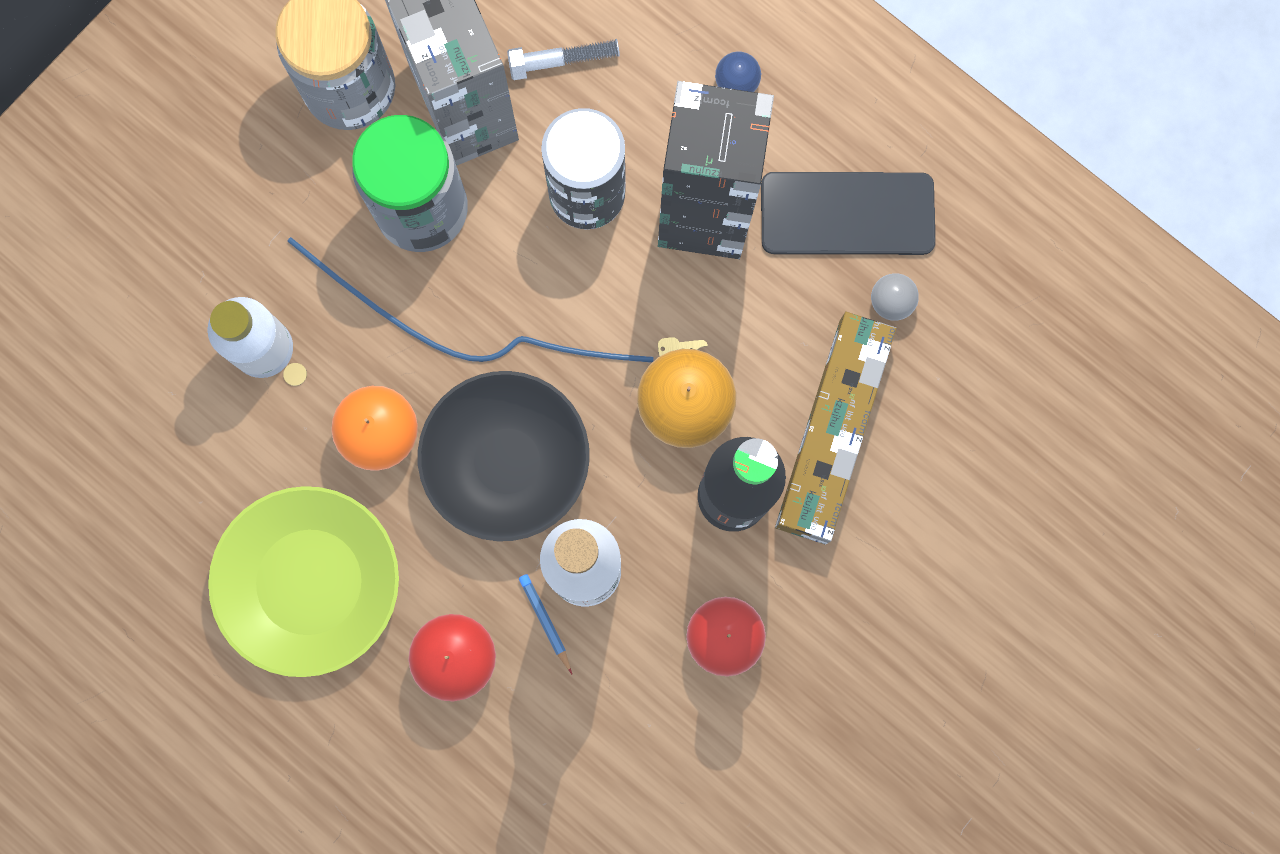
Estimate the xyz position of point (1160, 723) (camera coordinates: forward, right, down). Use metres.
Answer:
(1.241, 0.429, 0.244)

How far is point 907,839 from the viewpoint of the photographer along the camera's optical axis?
4.018ft

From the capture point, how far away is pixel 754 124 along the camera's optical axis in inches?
43.28

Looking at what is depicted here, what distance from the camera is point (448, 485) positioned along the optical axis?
1251 mm

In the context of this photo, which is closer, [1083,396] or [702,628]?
[702,628]

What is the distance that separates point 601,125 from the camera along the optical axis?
1.188 m

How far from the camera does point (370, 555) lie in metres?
1.246

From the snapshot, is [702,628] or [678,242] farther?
[678,242]

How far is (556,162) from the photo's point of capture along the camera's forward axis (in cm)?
118.3

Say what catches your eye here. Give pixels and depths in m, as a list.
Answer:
- key (677, 345): 1.282 m

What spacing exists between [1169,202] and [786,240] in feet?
3.370

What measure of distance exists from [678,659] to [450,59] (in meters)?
0.513

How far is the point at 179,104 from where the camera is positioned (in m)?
1.315

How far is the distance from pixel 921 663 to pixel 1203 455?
0.300 meters

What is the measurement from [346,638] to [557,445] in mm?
235

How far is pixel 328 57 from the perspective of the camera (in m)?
1.193

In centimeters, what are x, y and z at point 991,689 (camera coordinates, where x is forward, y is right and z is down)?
(124.4, 29.0, 21.7)
